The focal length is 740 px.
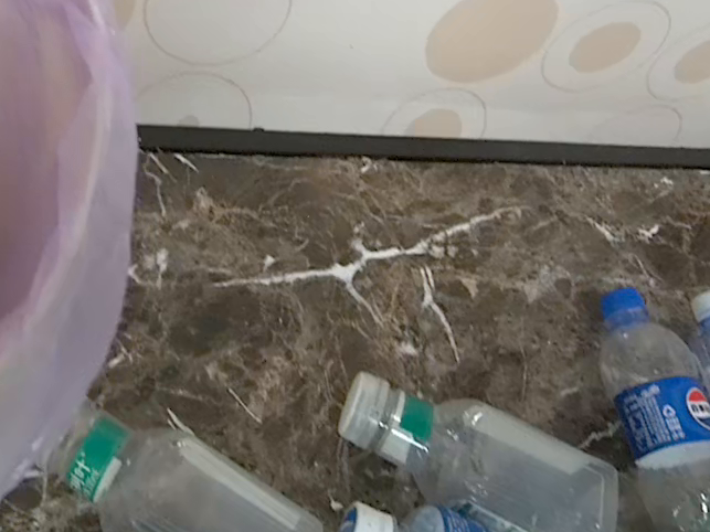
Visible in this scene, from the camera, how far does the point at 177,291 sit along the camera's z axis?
49.7 centimetres

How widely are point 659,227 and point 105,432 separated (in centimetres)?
51.7

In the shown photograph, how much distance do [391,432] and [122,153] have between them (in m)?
0.321

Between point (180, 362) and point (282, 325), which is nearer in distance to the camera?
point (180, 362)

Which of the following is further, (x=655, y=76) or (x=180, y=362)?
(x=655, y=76)

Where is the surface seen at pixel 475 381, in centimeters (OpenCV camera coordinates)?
(8.0, 7.2, 55.9)

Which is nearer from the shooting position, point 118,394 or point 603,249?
point 118,394

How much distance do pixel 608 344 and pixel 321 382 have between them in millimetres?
223

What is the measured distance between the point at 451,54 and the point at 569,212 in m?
0.170

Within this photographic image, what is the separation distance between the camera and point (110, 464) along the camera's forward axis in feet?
1.295

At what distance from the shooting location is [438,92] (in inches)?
25.09

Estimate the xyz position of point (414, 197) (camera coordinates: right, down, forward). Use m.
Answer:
(0.044, -0.055, 0.612)

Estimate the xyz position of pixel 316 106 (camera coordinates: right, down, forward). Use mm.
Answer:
(-35, -126, 612)

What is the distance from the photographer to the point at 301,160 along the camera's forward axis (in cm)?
58.4

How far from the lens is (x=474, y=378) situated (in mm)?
559

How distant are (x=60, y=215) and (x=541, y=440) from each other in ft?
1.241

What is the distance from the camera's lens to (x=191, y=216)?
1.723 ft

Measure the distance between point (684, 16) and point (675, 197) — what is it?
170 mm

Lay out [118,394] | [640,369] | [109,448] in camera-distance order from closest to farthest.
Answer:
1. [109,448]
2. [118,394]
3. [640,369]

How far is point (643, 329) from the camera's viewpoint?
57.8 cm

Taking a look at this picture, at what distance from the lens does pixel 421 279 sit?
0.578 metres

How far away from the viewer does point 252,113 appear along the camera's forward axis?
0.598m

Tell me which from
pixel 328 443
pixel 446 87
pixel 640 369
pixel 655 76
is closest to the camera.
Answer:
pixel 328 443
